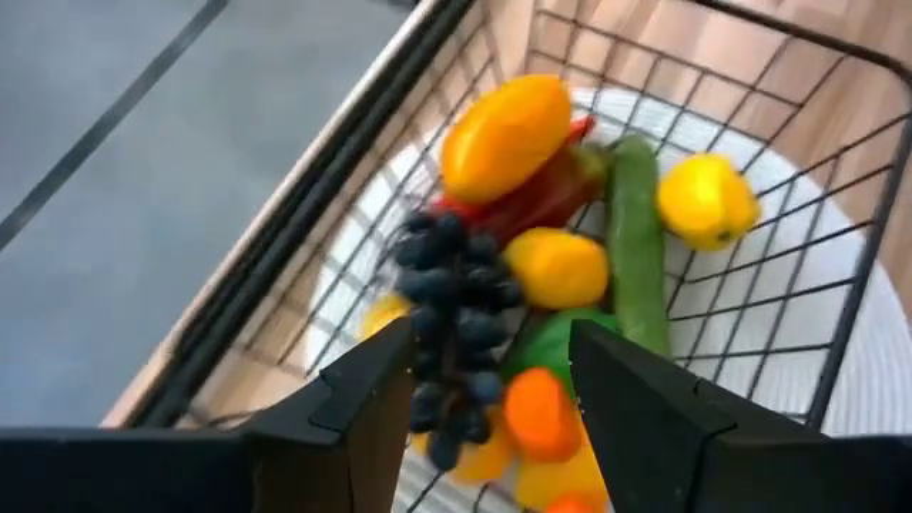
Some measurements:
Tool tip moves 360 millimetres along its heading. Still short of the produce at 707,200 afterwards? No
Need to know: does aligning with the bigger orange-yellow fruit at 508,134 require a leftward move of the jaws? No
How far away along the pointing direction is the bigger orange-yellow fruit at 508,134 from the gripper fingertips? About 172 millimetres
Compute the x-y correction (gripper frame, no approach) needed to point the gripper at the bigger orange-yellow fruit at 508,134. Right: 17 millimetres, then up: 33 millimetres
